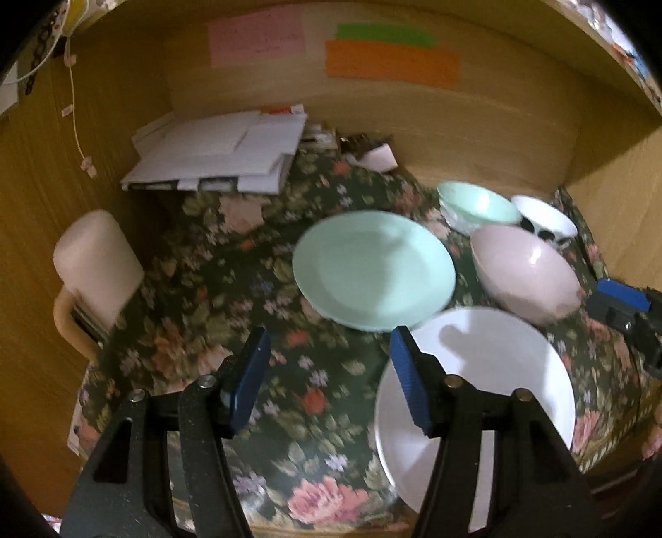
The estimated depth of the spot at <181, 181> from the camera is 9 inches.
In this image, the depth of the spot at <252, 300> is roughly 10 inches.
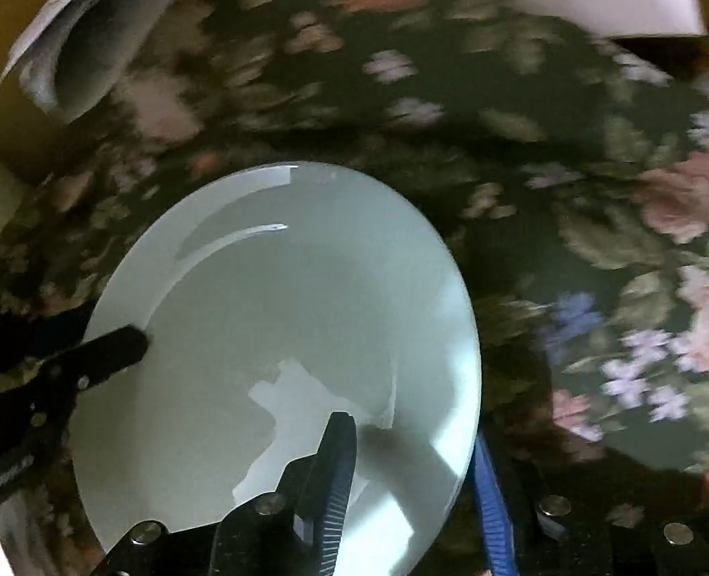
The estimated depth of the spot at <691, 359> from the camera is 4 inches.
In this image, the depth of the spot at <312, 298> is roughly 6 inches.
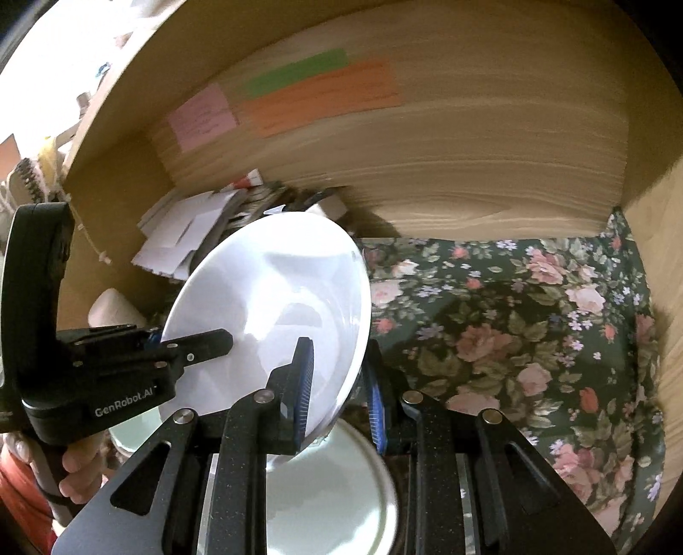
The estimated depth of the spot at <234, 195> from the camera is 13 inches.
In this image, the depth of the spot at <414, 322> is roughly 11 inches.
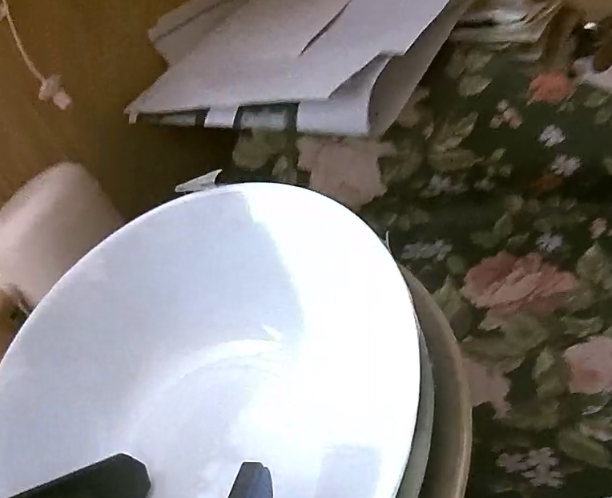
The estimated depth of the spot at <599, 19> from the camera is 11 inches.
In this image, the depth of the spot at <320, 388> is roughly 6 inches.
